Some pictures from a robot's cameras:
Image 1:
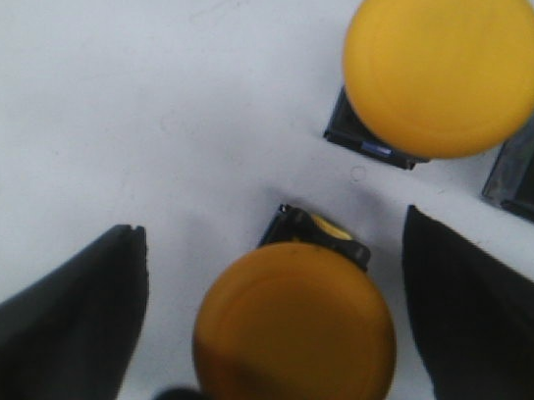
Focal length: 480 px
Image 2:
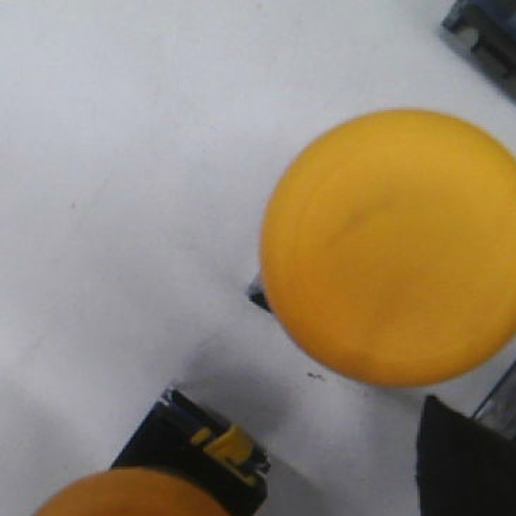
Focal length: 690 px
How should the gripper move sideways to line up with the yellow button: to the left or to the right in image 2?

Right

